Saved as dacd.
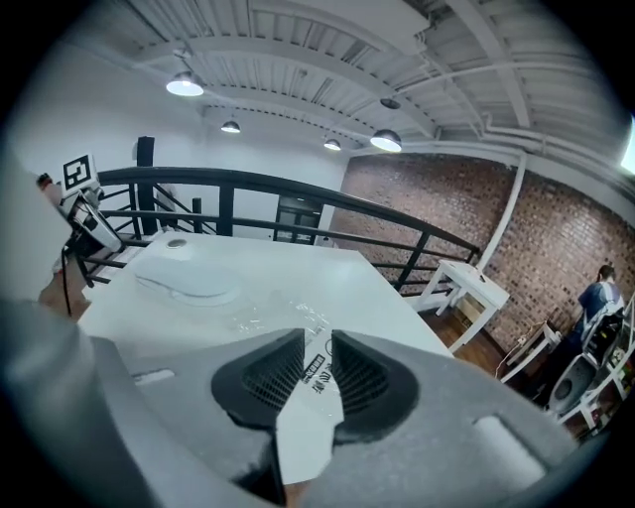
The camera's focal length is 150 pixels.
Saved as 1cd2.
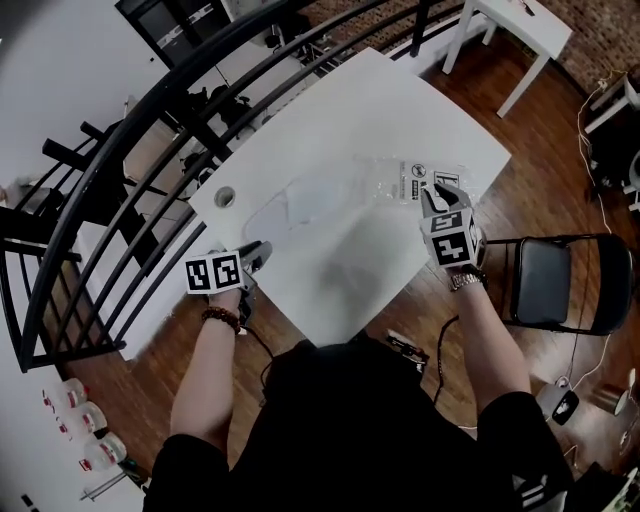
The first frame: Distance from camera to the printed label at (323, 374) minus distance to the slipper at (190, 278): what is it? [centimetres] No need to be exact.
-8 cm
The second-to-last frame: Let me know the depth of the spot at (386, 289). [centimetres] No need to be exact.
46 cm
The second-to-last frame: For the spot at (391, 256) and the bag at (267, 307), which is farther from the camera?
the spot at (391, 256)
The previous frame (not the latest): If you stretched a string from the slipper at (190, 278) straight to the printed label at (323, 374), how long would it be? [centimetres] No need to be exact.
34 cm
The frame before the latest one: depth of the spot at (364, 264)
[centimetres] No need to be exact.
58 cm
